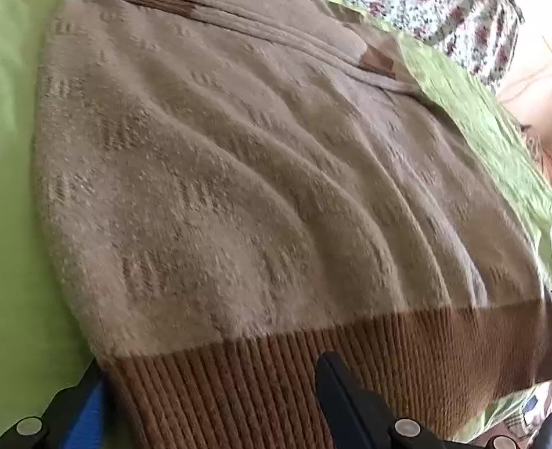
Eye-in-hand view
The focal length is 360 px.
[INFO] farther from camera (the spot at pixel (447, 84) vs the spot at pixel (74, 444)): the spot at pixel (447, 84)
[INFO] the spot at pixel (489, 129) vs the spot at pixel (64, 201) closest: the spot at pixel (64, 201)
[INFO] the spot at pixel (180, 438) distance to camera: 0.089 meters
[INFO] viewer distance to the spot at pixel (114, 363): 0.090 meters
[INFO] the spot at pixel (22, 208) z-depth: 0.105 meters
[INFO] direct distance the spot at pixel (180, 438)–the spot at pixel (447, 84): 0.708 meters
